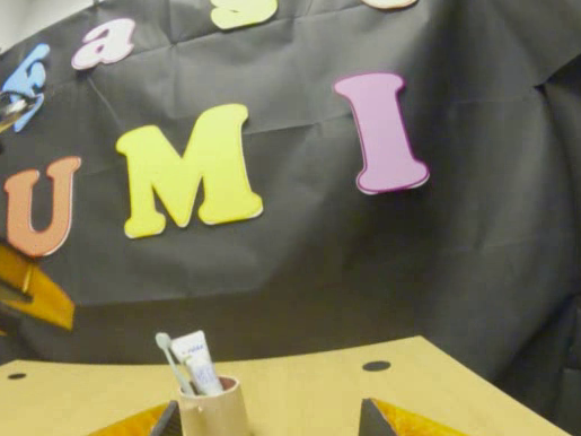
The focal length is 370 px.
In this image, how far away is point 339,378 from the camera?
59.1 cm

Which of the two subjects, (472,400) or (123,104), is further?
(123,104)

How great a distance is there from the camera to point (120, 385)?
2.051ft

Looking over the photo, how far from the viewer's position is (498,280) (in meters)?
0.677

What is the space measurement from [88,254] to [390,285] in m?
0.746

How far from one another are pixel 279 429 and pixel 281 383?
0.176 meters

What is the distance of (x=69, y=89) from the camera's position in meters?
0.935

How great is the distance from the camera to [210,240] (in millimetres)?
800

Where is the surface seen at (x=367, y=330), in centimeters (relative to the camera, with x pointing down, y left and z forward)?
(27.8, -17.2, 75.0)

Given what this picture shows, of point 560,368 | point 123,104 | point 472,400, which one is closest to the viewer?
point 472,400

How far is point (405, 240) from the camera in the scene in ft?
2.399

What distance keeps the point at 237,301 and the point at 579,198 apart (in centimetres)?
82.7

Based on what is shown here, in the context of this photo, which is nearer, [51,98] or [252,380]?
[252,380]

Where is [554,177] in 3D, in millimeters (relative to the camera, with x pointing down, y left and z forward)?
(-119, -603, 660)

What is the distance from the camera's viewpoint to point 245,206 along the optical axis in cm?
79.8

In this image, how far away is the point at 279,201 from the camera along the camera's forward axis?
2.570ft

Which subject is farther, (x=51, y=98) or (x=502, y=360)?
(x=51, y=98)

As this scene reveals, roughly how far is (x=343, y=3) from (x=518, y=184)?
2.268ft

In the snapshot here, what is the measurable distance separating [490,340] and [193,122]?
2.978 ft

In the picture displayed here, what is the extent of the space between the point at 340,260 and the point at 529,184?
1.563 feet

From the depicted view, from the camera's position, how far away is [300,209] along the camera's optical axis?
2.522ft

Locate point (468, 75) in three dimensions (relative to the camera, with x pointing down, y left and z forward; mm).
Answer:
(-396, -428, 730)

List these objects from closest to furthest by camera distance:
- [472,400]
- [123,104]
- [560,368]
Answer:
[472,400] → [560,368] → [123,104]
